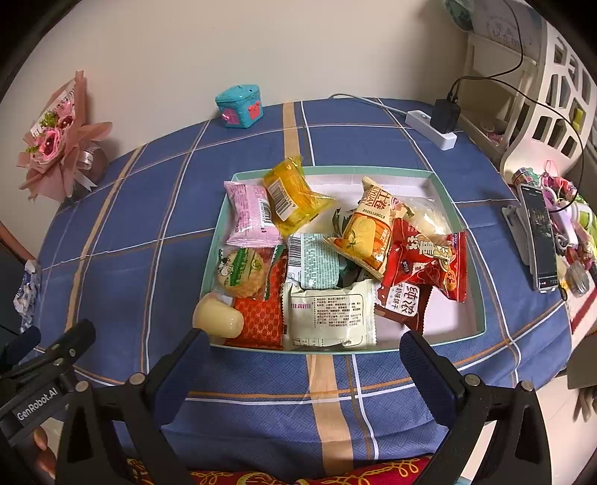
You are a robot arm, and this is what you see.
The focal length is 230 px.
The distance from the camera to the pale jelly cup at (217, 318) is 0.19 metres.
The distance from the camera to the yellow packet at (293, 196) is 0.24 metres.
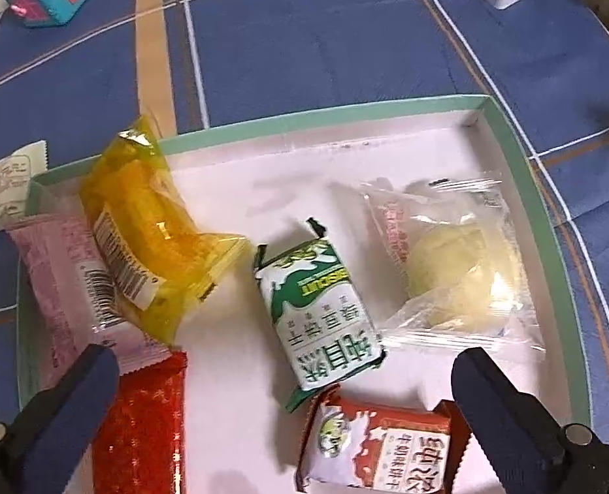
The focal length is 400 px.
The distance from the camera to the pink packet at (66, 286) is 0.17 metres.
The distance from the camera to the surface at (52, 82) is 0.27 metres.
